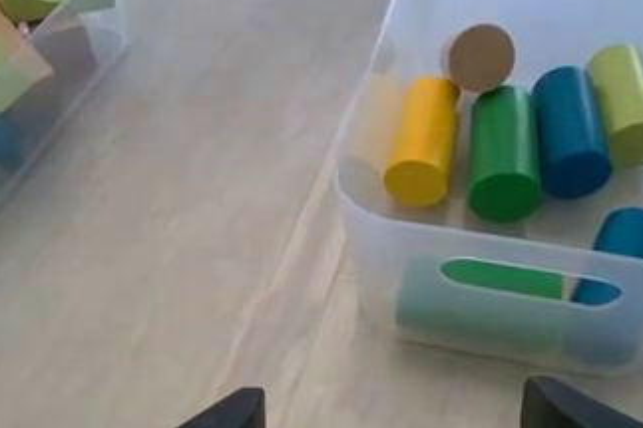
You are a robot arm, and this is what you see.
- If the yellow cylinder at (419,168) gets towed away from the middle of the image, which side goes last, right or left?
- Left
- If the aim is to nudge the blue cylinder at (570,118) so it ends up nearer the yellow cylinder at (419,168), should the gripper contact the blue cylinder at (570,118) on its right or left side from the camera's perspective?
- Right
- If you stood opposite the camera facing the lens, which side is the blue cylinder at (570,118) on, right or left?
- Left
